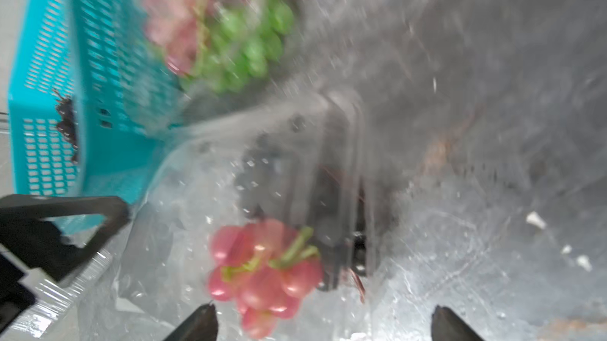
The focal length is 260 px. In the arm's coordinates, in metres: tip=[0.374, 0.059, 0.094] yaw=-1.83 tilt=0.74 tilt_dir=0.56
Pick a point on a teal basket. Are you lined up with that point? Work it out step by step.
Teal basket: at (82, 48)
Going straight down, the gripper lands at: (402, 258)
Offset right in the picture ~ -0.237 m
Offset up in the picture ~ 0.148 m
Picture right, in the arm's axes = (cos(yaw), sin(yaw)) = (cos(-1.83), sin(-1.83)) = (-0.256, -0.967)
Picture up, in the arm's axes = (-sin(yaw), cos(yaw)) = (0.967, -0.256)
Move = offset right * picture right + offset up * picture up = -0.237 * (-0.256, -0.967) + 0.148 * (0.967, -0.256) = (0.204, 0.191) m
Goal = tip + move = (0.374, 0.059) + (0.204, 0.191) = (0.578, 0.250) m
Distance to move = sqrt(0.204**2 + 0.191**2) = 0.279 m
Lined up (within 0.02 m)? 0.279 >= 0.02, so no
